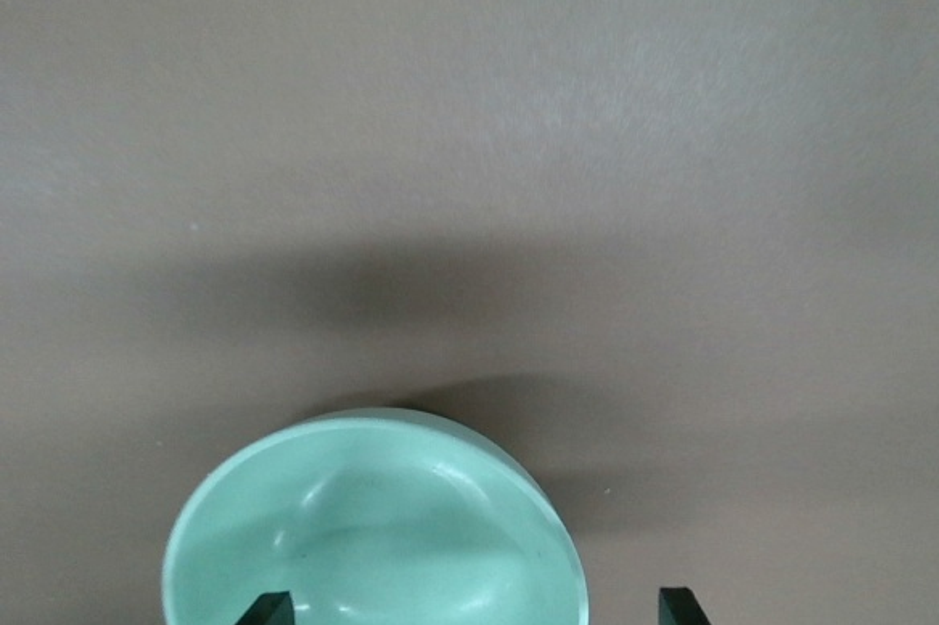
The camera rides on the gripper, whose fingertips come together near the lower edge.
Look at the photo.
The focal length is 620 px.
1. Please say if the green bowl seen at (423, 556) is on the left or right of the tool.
left
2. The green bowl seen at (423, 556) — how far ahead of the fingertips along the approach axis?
about 7 centimeters
